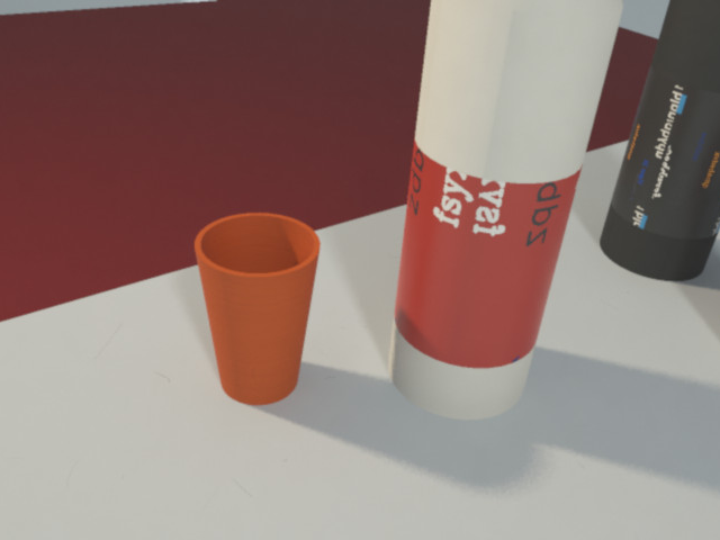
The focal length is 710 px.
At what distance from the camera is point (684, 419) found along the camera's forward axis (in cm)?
42.9

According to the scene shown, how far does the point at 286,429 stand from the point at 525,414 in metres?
0.143

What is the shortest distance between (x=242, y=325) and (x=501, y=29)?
7.69 inches

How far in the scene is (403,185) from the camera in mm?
2719

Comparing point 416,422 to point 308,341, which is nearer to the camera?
point 416,422

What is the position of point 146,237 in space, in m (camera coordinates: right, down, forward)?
(-0.669, -0.101, 2.267)

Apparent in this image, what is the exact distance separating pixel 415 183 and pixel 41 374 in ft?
0.814

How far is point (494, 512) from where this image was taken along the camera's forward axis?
1.189ft

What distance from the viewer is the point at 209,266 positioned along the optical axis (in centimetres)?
36.2

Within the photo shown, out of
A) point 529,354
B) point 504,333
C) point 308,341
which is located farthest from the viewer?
point 308,341

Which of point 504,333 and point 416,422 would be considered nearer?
point 504,333

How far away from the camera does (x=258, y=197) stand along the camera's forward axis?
100.32 inches

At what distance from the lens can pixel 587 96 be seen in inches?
12.62

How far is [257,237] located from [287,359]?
0.072 meters

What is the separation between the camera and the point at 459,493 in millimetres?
371

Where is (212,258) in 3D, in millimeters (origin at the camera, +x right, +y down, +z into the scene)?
(-82, -7, 399)

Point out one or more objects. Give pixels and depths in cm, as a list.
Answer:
- cup (258, 303): 36.7 cm

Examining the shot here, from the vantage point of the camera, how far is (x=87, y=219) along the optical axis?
2.334 metres
